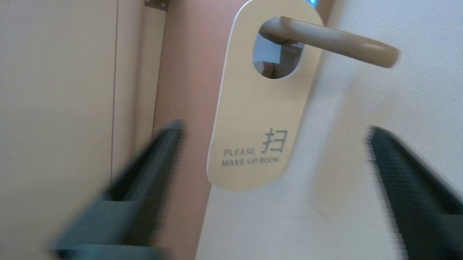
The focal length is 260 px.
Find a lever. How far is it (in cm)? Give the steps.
Position in the image: (335, 41)
Endpoints: (261, 25), (398, 56)
Size in pixels = sqrt((398 - 261)^2 + (56 - 25)^2) = 140 px
True size: about 10.4 cm
Distance from the camera = focal length * true size / size in pixels = 260 * 10.4 / 140 = 19.3 cm
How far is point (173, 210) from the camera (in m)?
0.622
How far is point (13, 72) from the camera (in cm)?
42.2
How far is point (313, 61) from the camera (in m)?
0.247
